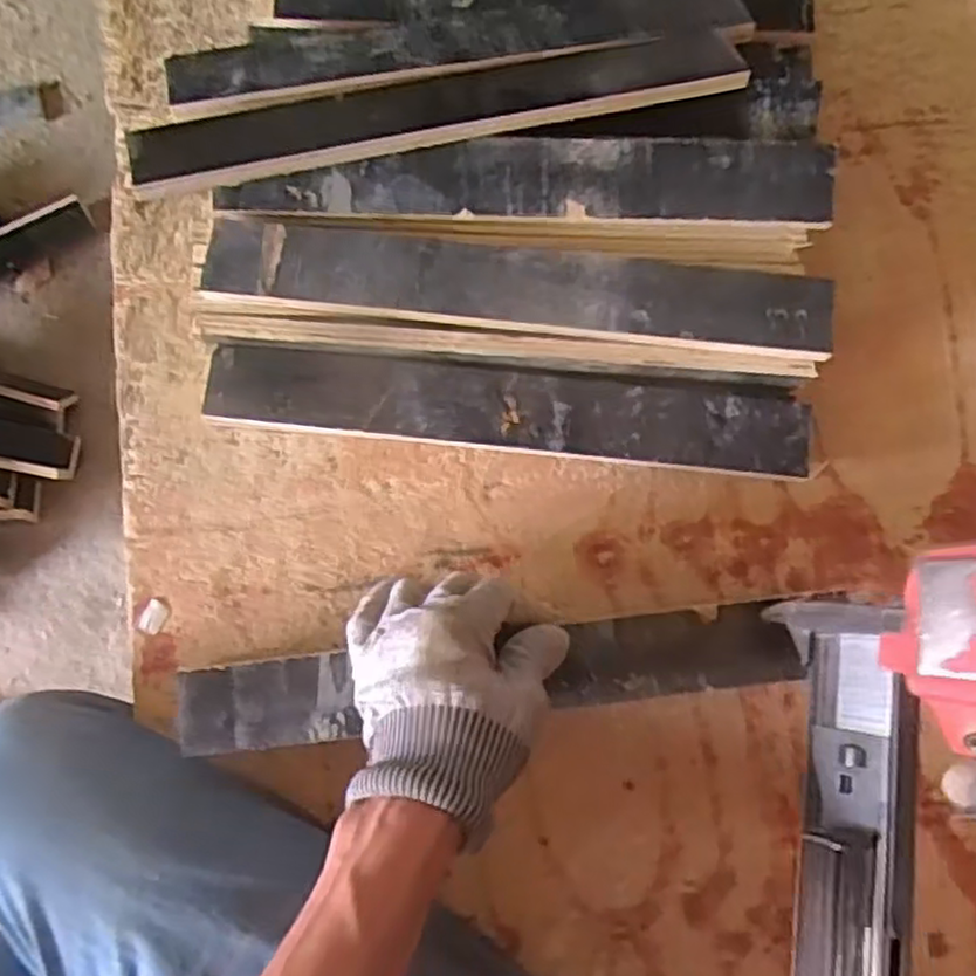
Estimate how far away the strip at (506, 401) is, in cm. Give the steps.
Opposite edges: (208, 374), (812, 436)
Real size: about 37.6 cm
Apparent size = sqrt((812 - 208)^2 + (436 - 374)^2) = 607 px
Focal length: about 840 px
Distance = focal length * real size / apparent size = 840 * 37.6 / 607 = 52.0 cm
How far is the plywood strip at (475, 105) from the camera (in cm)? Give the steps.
Opposite edges: (131, 169), (744, 61)
Real size: about 37.1 cm
Apparent size = sqrt((744 - 131)^2 + (169 - 61)^2) = 622 px
Distance = focal length * real size / apparent size = 840 * 37.1 / 622 = 50.1 cm
